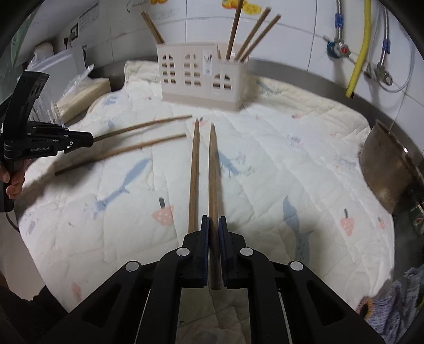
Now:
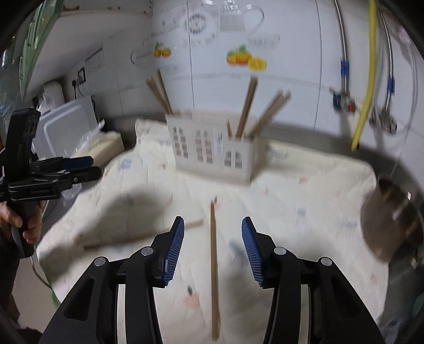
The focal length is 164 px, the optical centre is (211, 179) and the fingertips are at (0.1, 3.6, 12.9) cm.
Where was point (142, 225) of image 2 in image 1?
[119, 143]
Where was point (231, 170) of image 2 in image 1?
[219, 92]
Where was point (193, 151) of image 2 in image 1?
[181, 76]
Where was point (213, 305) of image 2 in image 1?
[191, 219]
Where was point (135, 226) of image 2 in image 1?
[111, 145]
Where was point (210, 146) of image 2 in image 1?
[198, 69]
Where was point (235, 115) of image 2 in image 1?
[226, 43]
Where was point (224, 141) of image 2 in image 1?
[213, 62]
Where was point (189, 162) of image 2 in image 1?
[176, 88]
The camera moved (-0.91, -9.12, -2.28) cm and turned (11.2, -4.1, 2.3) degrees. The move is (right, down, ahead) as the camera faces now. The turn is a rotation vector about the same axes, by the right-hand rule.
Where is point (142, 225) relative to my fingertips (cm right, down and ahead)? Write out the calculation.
Same point in image 1: (119, 143)
Lens distortion: too large to triangulate
Depth by eye ~ 27.3 cm
Right of the camera ~ -12.6 cm
Down from the camera ~ 8.3 cm
Offset = (right, down, depth) - fingertips = (-12.6, 8.3, 27.3) - (0.1, 3.6, 12.9) = (-12.7, 4.7, 14.4) cm
Between the fingers? no
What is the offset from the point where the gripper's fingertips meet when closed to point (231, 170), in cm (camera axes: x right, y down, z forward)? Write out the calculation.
Same point in image 1: (219, 92)
Lens distortion: too large to triangulate
Depth by eye ~ 33.5 cm
Right of the camera ~ 4.0 cm
Down from the camera ~ -2.0 cm
Offset = (right, down, depth) - fingertips = (4.0, -2.0, 33.5) - (0.1, 3.6, 12.9) = (3.9, -5.6, 20.6) cm
Between the fingers? no
